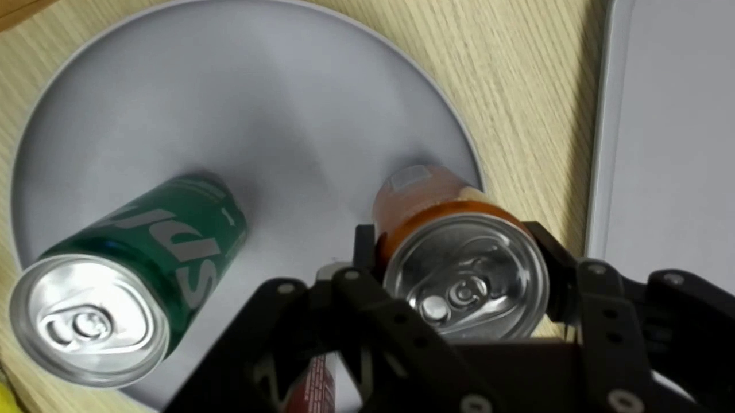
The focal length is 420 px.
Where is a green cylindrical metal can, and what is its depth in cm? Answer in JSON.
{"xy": [144, 272], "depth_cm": 14.9}
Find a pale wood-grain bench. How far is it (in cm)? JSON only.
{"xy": [531, 109], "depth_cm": 24.6}
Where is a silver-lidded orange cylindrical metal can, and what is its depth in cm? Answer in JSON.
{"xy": [459, 266], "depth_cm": 14.3}
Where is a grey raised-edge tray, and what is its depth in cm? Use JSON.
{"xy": [672, 132], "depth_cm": 25.3}
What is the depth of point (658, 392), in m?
0.075
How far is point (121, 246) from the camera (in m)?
0.151
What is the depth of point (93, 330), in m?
0.148
